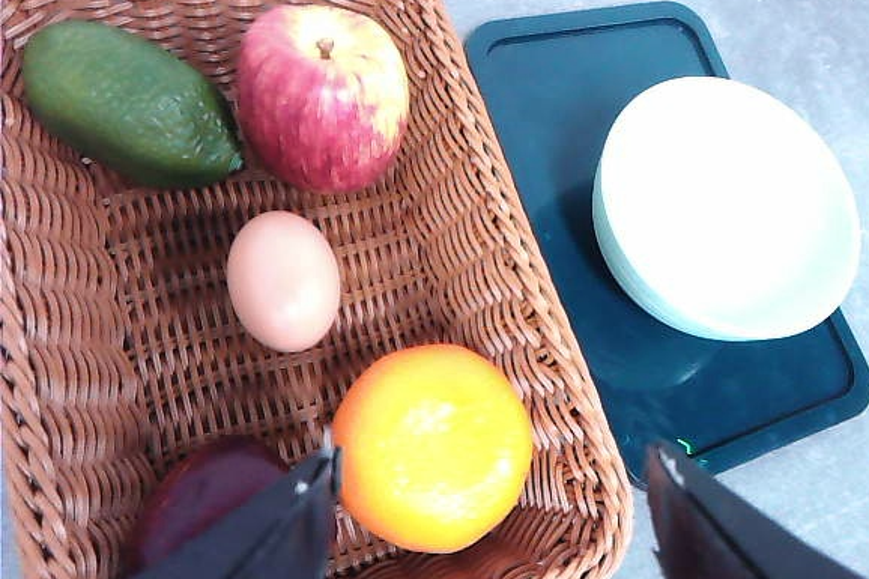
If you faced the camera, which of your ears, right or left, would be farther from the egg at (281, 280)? left
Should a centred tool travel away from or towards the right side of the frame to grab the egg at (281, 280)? away from
